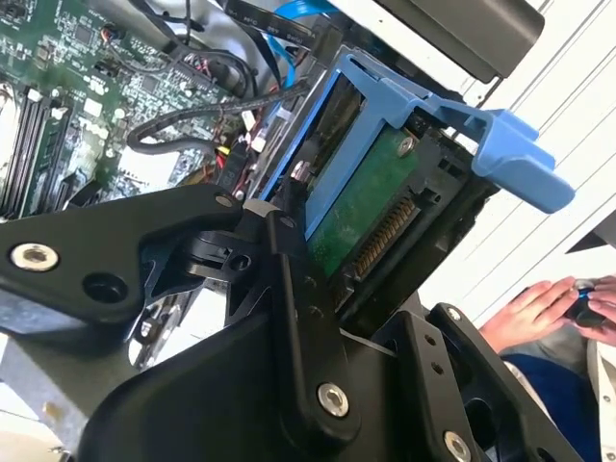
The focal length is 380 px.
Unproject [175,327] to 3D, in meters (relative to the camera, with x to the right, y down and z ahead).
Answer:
(-0.095, 0.071, 0.274)

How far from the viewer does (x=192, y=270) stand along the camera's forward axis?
0.338ft

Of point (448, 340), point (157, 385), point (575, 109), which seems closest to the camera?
point (157, 385)

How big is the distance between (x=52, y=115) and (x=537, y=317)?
2.273 feet

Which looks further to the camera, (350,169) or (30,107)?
(30,107)

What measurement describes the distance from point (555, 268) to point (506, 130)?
571 mm

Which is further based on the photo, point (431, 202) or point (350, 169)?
point (350, 169)

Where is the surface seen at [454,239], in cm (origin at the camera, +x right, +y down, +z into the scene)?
(3.7, 0.2, 9.6)

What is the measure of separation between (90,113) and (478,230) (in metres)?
0.404

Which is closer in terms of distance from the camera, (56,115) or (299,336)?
(299,336)

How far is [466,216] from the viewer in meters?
0.092

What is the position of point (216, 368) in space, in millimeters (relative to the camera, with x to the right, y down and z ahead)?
(-16, 25, 68)

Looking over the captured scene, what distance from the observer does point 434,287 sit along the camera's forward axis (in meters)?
0.460

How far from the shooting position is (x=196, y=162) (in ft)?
1.173

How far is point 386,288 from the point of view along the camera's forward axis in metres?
0.103

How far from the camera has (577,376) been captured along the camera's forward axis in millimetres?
780

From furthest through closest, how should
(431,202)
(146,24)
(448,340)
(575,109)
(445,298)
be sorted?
(445,298) > (575,109) > (146,24) > (448,340) > (431,202)

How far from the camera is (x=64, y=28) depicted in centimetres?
30.4

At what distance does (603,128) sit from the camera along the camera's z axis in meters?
0.357

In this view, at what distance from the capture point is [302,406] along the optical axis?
6.2 centimetres

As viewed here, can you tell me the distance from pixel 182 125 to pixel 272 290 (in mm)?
292

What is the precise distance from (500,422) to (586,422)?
82.5cm

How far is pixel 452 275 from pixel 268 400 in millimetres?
424
